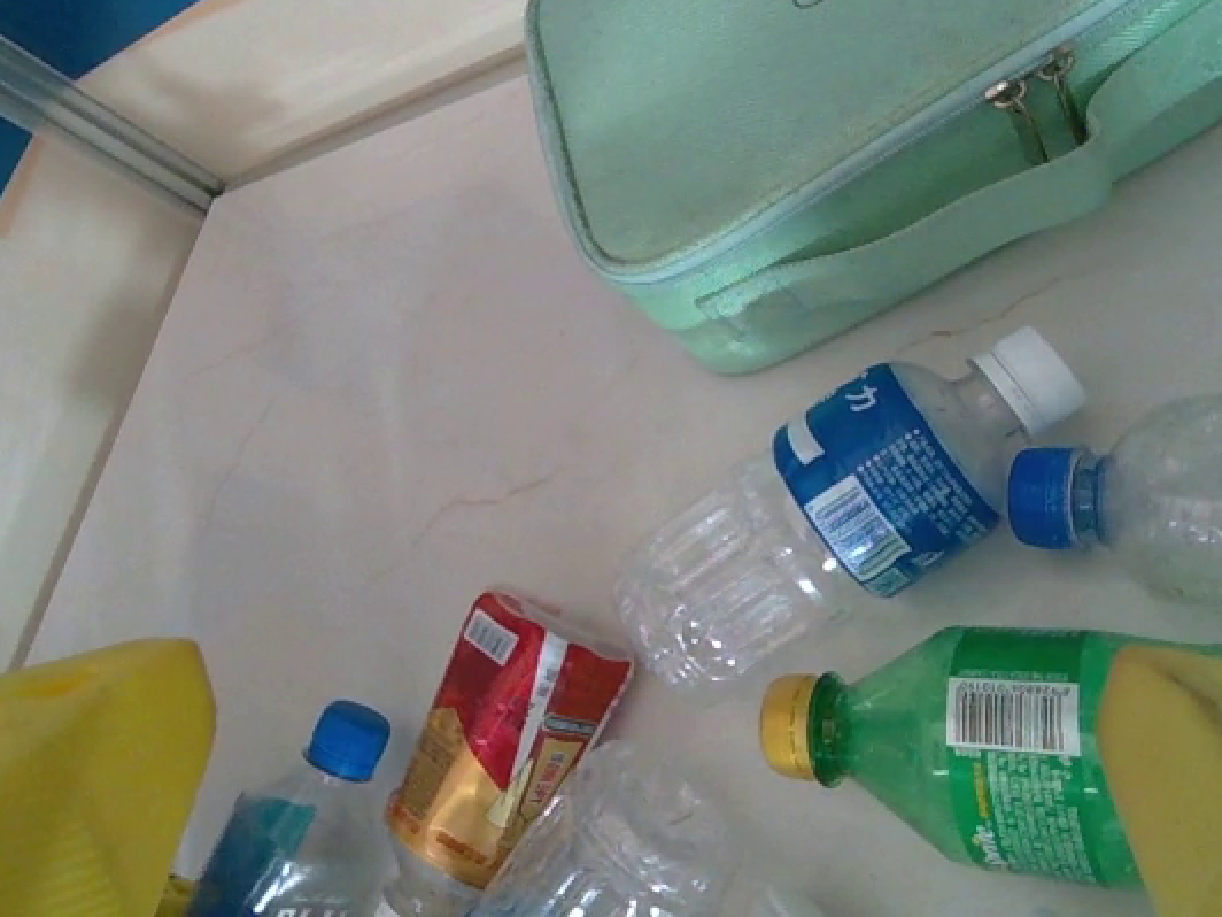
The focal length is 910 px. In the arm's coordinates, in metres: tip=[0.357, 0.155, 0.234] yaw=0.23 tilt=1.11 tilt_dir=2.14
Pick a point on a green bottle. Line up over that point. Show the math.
Green bottle: pixel (993, 743)
Spot straight below the gripper: (1033, 807)
Offset right in the picture ≈ -0.006 m
Offset up in the picture ≈ 0.014 m
Picture right, in the arm's axes = (cos(yaw), sin(yaw)) = (cos(0.23), sin(0.23)) = (0.974, 0.228)
Picture up, in the arm's axes = (-sin(yaw), cos(yaw)) = (-0.228, 0.974)
Move = offset right × picture right + offset up × picture up = -0.006 × (0.974, 0.228) + 0.014 × (-0.228, 0.974) = (-0.009, 0.012) m
Goal = tip + move = (0.357, 0.155) + (-0.009, 0.012) = (0.348, 0.167) m
Length of the move = √((-0.009)² + 0.012²) = 0.015 m
Lined up already (within 0.02 m)? 0.015 < 0.02, so yes
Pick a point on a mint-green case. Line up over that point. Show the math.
Mint-green case: pixel (901, 65)
Spot straight below the gripper: (1033, 807)
Offset right in the picture ≈ 0.010 m (measured parallel to the ground, though from here the point appears left of the landing spot)
Offset up in the picture ≈ 0.212 m
Picture right, in the arm's axes = (cos(yaw), sin(yaw)) = (cos(0.23), sin(0.23)) = (0.974, 0.228)
Picture up, in the arm's axes = (-sin(yaw), cos(yaw)) = (-0.228, 0.974)
Move = offset right × picture right + offset up × picture up = 0.010 × (0.974, 0.228) + 0.212 × (-0.228, 0.974) = (-0.039, 0.209) m
Goal = tip + move = (0.357, 0.155) + (-0.039, 0.209) = (0.318, 0.364) m
Length of the move = √((-0.039)² + 0.209²) = 0.213 m
Lined up already (within 0.02 m)? 0.213 ≥ 0.02, so no
